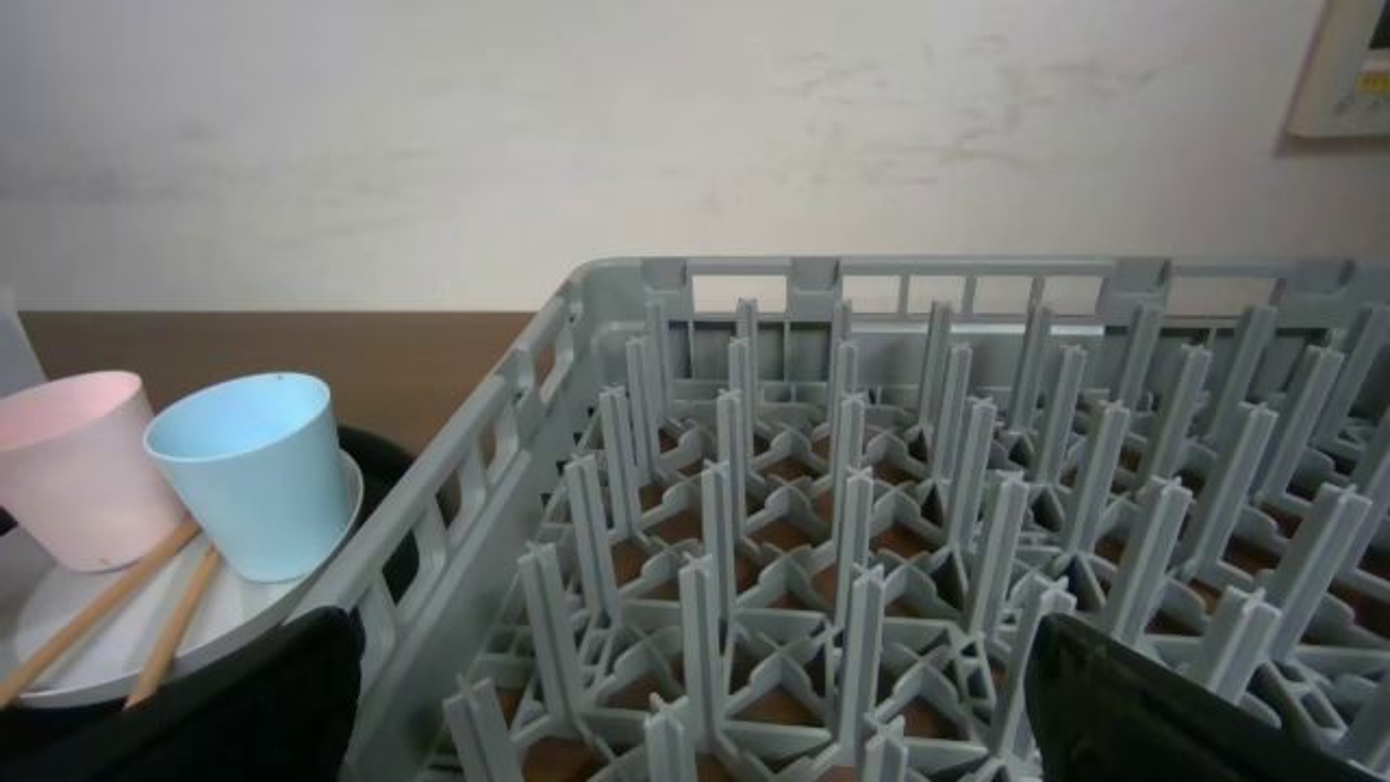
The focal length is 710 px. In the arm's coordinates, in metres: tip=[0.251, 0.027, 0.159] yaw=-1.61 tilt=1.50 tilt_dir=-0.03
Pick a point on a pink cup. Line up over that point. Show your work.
Pink cup: pixel (90, 498)
Spot straight below the gripper: below the image
Gap right in the image: about -0.294 m
Gap up in the image: about 0.198 m
Image right, in the arm's axes = (cos(yaw), sin(yaw)) = (cos(-1.61), sin(-1.61)) = (-0.039, -0.999)
Image up, in the arm's axes = (-sin(yaw), cos(yaw)) = (0.999, -0.039)
Move = gap right * image right + gap up * image up = -0.294 * (-0.039, -0.999) + 0.198 * (0.999, -0.039) = (0.209, 0.286) m
New position = tip + move = (0.251, 0.027) + (0.209, 0.286) = (0.460, 0.313) m
Distance to move = sqrt(0.209^2 + 0.286^2) = 0.354 m
Already lined up (within 0.02 m)? 0.354 >= 0.02, so no
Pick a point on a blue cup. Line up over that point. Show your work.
Blue cup: pixel (253, 409)
Spot straight below the gripper: below the image
Gap right in the image: about -0.226 m
Gap up in the image: about 0.235 m
Image right, in the arm's axes = (cos(yaw), sin(yaw)) = (cos(-1.61), sin(-1.61)) = (-0.039, -0.999)
Image up, in the arm's axes = (-sin(yaw), cos(yaw)) = (0.999, -0.039)
Move = gap right * image right + gap up * image up = -0.226 * (-0.039, -0.999) + 0.235 * (0.999, -0.039) = (0.244, 0.217) m
New position = tip + move = (0.251, 0.027) + (0.244, 0.217) = (0.495, 0.244) m
Distance to move = sqrt(0.244^2 + 0.217^2) = 0.327 m
Already lined up (within 0.02 m)? 0.327 >= 0.02, so no
